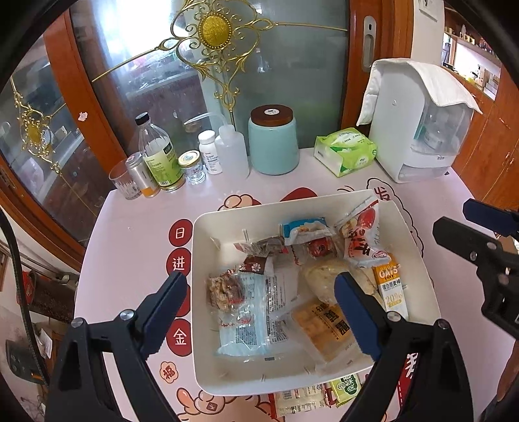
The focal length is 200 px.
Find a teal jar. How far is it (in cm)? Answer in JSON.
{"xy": [274, 142], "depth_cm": 37.6}
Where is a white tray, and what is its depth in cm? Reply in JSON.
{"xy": [201, 292], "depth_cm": 24.5}
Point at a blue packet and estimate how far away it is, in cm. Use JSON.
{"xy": [305, 227], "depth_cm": 29.4}
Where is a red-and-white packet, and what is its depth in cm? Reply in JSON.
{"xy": [363, 236], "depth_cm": 24.8}
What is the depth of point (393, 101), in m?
0.292
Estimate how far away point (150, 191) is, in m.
0.440
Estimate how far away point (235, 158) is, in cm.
40.6
